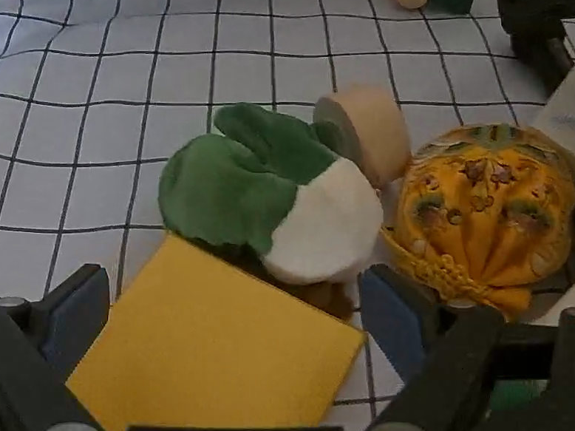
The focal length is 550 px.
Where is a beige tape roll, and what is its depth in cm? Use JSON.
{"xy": [369, 116], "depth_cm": 23.1}
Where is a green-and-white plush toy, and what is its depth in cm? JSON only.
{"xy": [270, 186], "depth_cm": 19.7}
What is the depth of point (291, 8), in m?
0.353
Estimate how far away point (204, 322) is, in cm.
18.2
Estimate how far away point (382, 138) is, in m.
0.228
